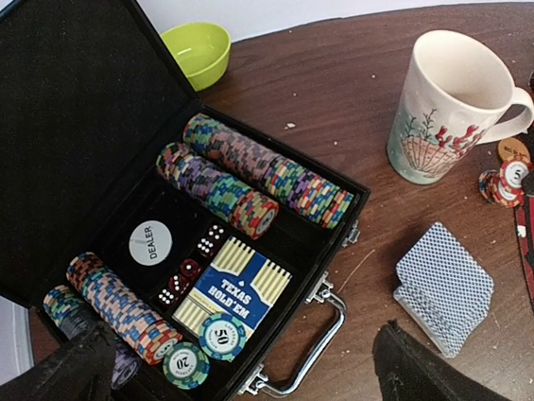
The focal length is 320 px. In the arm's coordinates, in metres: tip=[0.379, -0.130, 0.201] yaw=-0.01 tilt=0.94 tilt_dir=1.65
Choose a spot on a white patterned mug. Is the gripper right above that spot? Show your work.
White patterned mug: at (459, 88)
Where the gripper would land: (272, 343)
Error right in the picture ~ 0.196 m
Error up in the picture ~ 0.199 m
Picture right, in the arm's axes = (cos(yaw), sin(yaw)) = (cos(-0.01), sin(-0.01)) = (1.000, -0.010)
Picture up, in the arm's axes = (-sin(yaw), cos(yaw)) = (0.010, 1.000)
Move = error right * picture right + error up * picture up = 0.196 * (1.000, -0.010) + 0.199 * (0.010, 1.000) = (0.198, 0.197) m
Goal = tip + move = (0.379, -0.130) + (0.198, 0.197) = (0.577, 0.067) m
Distance to move = sqrt(0.198**2 + 0.197**2) = 0.279 m
Lined up (within 0.02 m)? 0.279 >= 0.02, so no
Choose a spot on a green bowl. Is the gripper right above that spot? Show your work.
Green bowl: at (198, 45)
Where the gripper would land: (272, 343)
Error right in the picture ~ -0.084 m
Error up in the picture ~ 0.367 m
Picture right, in the arm's axes = (cos(yaw), sin(yaw)) = (cos(-0.01), sin(-0.01)) = (1.000, -0.010)
Picture up, in the arm's axes = (-sin(yaw), cos(yaw)) = (0.010, 1.000)
Move = error right * picture right + error up * picture up = -0.084 * (1.000, -0.010) + 0.367 * (0.010, 1.000) = (-0.080, 0.368) m
Goal = tip + move = (0.379, -0.130) + (-0.080, 0.368) = (0.299, 0.238) m
Distance to move = sqrt((-0.080)**2 + 0.368**2) = 0.377 m
Lined up (within 0.02 m)? 0.377 >= 0.02, so no
